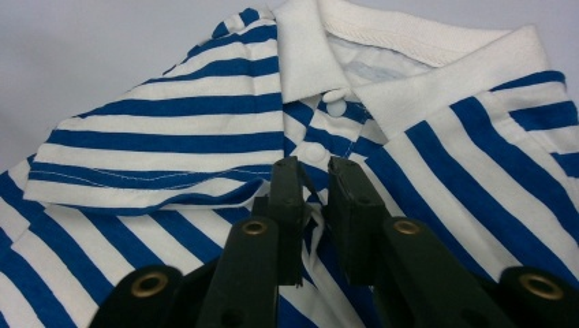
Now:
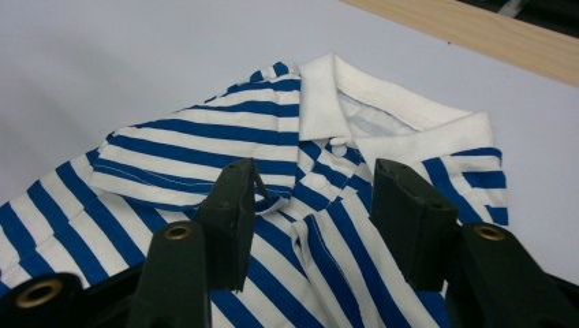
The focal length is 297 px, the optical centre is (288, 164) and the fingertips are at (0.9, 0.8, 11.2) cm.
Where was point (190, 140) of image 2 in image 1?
[147, 123]
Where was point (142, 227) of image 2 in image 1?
[101, 241]
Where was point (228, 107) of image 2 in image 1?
[189, 74]
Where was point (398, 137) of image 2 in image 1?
[412, 78]
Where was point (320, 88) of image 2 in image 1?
[303, 33]
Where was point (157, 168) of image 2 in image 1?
[110, 165]
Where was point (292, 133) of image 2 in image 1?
[273, 94]
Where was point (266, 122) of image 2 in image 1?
[238, 85]
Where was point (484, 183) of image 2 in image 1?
[544, 123]
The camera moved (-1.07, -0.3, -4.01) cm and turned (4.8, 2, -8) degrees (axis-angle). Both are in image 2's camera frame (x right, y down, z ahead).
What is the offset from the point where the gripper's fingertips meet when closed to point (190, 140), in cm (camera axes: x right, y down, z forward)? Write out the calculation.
Same point in image 1: (147, 123)
Lens distortion: small
Without the rotation = (147, 123) rotated by (-4.8, -2, 8) degrees = (141, 128)
Parallax in x = 141 - 190 = -49 px
Pixels from centre = 141 - 288 = -147 px
Depth = (focal length * move right - pixels from centre * move ahead) / parallax = (297 * (-1.07) - (-147) * (-4.01)) / (-49) = (-317.79 - 589.47) / (-49) = -907.26 / (-49) = 18.5 cm
Right of the camera = (x - centre x) * depth / focal length = (190 - 288) * 18.5 / 297 = -6.1 cm
Down from the camera = (y - centre y) * depth / focal length = (140 - 164) * 18.5 / 297 = -1.5 cm
Offset = (right, down, depth) - fingertips = (-6.1, -1.5, 18.5) - (0.9, 0.8, 11.2) = (-7.0, -2.3, 7.3) cm
Between the fingers? no
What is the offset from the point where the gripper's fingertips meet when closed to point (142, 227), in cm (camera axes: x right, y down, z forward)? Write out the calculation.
Same point in image 1: (101, 241)
Lens distortion: small
Without the rotation = (101, 241) rotated by (-4.8, -2, 8) degrees = (71, 241)
Parallax in x = 71 - 142 = -71 px
Pixels from centre = 71 - 288 = -217 px
Depth = (focal length * move right - pixels from centre * move ahead) / parallax = (297 * (-1.07) - (-217) * (-4.01)) / (-71) = (-317.79 - 870.17) / (-71) = -1187.96 / (-71) = 16.7 cm
Right of the camera = (x - centre x) * depth / focal length = (142 - 288) * 16.7 / 297 = -8.2 cm
Down from the camera = (y - centre y) * depth / focal length = (227 - 164) * 16.7 / 297 = 3.5 cm
Offset = (right, down, depth) - fingertips = (-8.2, 3.5, 16.7) - (0.9, 0.8, 11.2) = (-9.1, 2.7, 5.5) cm
Between the fingers? no
